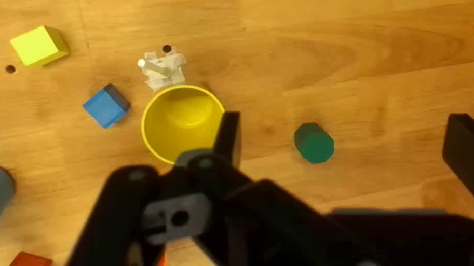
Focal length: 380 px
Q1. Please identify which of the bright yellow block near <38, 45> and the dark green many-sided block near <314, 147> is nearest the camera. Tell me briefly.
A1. I'd say the bright yellow block.

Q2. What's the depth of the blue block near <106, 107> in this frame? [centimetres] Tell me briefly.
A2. I'd say 39.1 centimeters.

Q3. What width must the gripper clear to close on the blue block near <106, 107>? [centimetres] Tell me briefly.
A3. I'd put it at 3.7 centimeters.

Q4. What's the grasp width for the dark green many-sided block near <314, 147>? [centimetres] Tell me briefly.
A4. Approximately 5.2 centimeters.

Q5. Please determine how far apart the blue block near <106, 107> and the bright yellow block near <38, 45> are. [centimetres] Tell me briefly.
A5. ~8.6 centimeters

